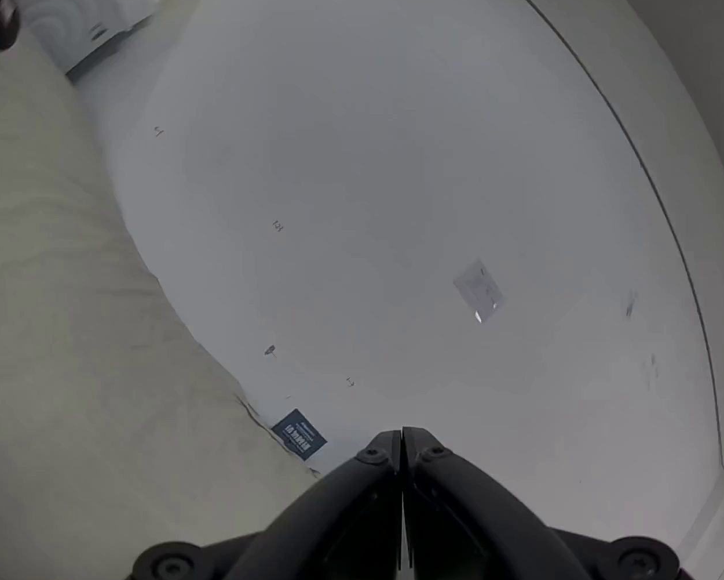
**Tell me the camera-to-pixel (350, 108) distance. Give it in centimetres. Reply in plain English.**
The depth is 125 cm.

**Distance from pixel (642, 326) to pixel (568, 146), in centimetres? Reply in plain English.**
110 cm or so.

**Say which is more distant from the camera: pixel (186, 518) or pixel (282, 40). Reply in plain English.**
Pixel (282, 40), it's more distant.

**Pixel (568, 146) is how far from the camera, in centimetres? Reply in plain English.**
The depth is 139 cm.

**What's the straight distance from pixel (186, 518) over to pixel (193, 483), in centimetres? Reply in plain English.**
Roughly 9 cm in a straight line.

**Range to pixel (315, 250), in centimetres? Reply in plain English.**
I'd say 119 cm.

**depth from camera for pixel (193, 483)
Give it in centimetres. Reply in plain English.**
Looks like 47 cm.

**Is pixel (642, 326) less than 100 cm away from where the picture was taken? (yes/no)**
No.

